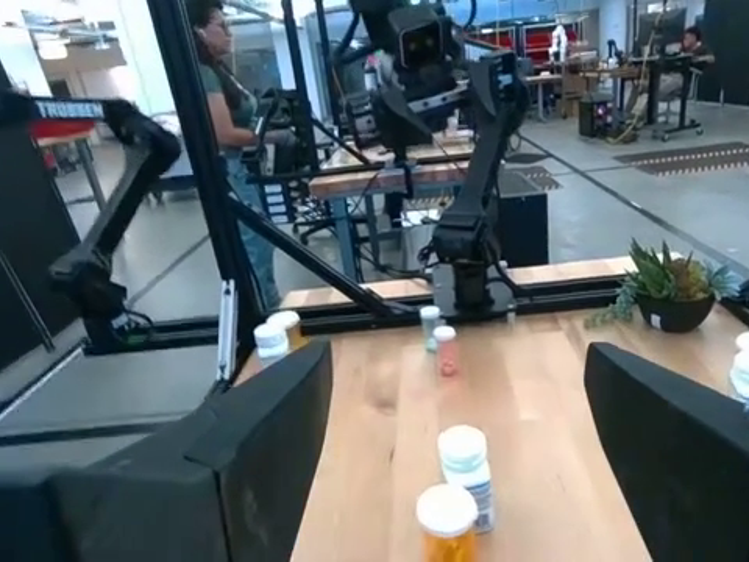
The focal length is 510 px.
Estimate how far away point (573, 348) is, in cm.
69.0
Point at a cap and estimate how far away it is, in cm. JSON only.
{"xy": [447, 506], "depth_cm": 38.4}
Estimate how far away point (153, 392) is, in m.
2.24
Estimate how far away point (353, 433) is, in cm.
57.8
